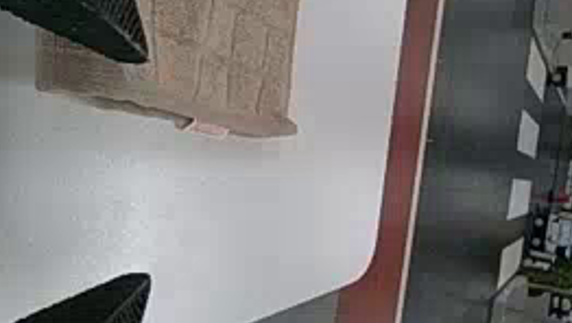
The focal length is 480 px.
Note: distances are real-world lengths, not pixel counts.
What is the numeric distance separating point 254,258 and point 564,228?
364.74 inches

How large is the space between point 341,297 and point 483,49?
274.8 cm

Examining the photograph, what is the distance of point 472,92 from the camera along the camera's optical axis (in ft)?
12.585

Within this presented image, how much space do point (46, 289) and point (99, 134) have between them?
0.072m

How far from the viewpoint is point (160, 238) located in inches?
10.36

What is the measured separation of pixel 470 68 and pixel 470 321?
2735mm

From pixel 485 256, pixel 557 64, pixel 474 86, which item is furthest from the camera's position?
pixel 557 64

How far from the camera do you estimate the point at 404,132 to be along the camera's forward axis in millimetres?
2717

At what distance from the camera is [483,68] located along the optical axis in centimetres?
405.7

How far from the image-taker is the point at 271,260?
13.51 inches

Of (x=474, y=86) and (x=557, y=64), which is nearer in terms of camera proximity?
(x=474, y=86)

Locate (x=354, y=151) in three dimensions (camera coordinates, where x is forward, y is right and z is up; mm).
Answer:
(427, 63, 9)

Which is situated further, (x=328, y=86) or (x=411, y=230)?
(x=411, y=230)

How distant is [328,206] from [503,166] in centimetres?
547.2

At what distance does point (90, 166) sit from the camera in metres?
0.227

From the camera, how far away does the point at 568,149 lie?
42.065ft

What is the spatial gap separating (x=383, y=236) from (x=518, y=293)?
582.2 centimetres

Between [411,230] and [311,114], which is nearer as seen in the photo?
[311,114]

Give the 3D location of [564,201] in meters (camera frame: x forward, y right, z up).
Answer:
(10.993, 6.824, -0.991)

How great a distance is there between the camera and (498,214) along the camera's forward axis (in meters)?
5.468

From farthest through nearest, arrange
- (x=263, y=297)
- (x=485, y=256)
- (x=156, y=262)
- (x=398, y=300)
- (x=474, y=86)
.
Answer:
(x=485, y=256) > (x=474, y=86) > (x=398, y=300) > (x=263, y=297) > (x=156, y=262)

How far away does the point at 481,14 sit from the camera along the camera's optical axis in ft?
12.434

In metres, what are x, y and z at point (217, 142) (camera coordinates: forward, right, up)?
(0.289, -0.040, 0.011)
